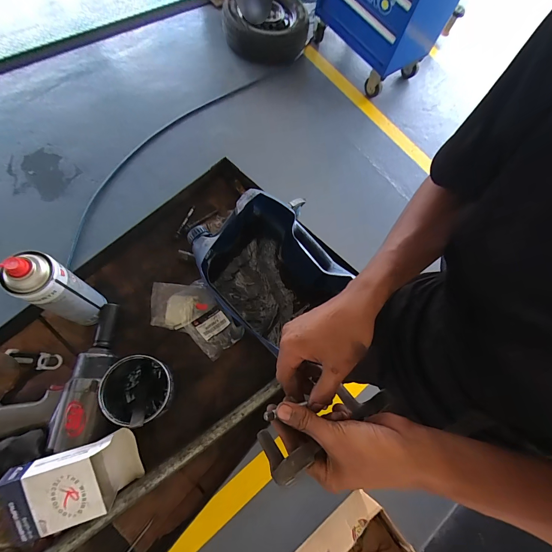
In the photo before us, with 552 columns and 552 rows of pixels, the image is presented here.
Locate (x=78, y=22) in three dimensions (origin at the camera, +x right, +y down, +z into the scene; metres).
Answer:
(-1.169, -1.491, 1.788)

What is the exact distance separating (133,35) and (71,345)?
6.939 ft

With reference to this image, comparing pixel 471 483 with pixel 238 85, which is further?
pixel 238 85

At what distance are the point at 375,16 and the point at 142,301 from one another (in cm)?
255.8

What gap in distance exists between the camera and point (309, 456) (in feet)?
0.911

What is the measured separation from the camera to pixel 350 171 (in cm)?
192.7

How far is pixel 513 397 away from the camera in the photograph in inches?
12.32

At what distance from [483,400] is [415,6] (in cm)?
241.1

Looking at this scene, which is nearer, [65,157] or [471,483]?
[471,483]

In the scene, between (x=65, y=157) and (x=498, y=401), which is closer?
(x=498, y=401)

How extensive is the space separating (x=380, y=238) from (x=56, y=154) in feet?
6.621

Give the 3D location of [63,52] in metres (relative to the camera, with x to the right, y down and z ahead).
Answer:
(-1.239, -1.296, 1.753)

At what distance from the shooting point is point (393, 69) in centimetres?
227.7

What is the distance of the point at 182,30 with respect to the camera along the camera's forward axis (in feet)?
6.594

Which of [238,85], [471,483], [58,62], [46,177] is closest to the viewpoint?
[471,483]

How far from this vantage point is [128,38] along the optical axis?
1.833 meters

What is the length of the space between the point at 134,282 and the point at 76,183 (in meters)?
1.351

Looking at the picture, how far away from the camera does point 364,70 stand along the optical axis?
2396 millimetres

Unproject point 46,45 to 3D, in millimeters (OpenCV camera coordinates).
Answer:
(-1303, -1303, 1710)

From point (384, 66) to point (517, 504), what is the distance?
2.684 metres

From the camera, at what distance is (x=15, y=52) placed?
5.478 feet

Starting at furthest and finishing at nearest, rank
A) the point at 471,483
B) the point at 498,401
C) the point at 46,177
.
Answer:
the point at 46,177
the point at 498,401
the point at 471,483

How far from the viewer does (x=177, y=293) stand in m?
0.584
